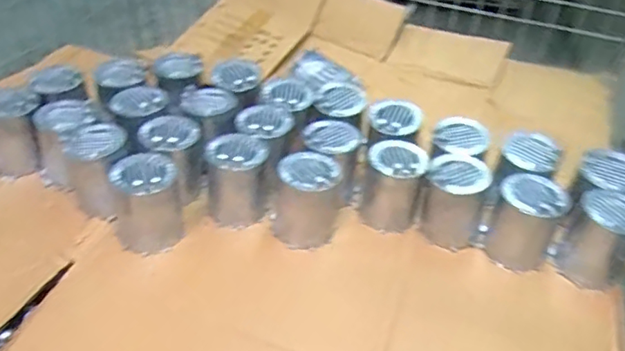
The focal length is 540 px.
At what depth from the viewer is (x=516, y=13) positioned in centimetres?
111.6

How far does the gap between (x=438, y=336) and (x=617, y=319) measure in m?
0.236

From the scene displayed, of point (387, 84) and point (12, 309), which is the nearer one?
point (12, 309)

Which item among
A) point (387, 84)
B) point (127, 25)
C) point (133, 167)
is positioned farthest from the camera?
point (127, 25)

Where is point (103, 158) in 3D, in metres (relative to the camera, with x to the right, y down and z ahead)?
(-0.290, -0.023, 0.748)

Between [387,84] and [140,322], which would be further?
[387,84]

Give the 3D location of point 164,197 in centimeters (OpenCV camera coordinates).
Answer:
(-19.8, 3.0, 71.9)

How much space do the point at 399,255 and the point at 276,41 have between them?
59.5cm

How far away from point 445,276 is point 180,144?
0.425 m

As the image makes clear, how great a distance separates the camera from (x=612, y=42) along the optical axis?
1064mm

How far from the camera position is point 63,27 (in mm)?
1289

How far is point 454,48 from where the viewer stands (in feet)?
3.727

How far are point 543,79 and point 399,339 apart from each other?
0.683 meters

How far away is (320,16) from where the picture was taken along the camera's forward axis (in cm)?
117.8

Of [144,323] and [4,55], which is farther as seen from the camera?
[4,55]

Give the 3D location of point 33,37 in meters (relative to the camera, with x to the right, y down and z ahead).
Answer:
(-0.648, -0.321, 1.254)

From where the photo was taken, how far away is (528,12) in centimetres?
110.4

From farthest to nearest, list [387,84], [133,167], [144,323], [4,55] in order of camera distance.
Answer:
[4,55], [387,84], [133,167], [144,323]

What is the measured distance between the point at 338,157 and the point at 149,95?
0.306 m

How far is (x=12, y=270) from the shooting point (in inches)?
28.39

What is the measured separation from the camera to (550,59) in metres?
1.123

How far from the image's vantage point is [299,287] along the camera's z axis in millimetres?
732

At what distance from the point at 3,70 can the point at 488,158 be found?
109.0cm
